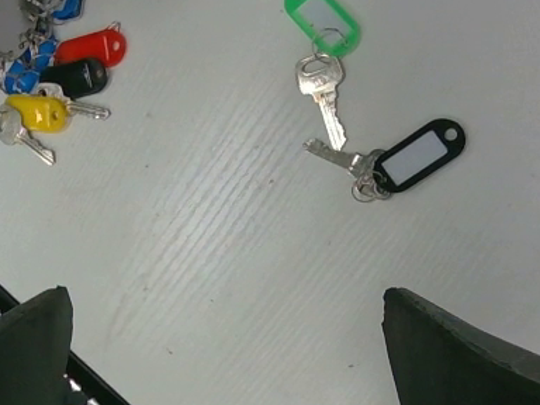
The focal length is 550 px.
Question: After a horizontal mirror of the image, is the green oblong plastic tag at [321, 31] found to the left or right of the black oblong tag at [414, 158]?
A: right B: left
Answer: A

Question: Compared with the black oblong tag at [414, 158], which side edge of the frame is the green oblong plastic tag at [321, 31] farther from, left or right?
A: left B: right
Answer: B

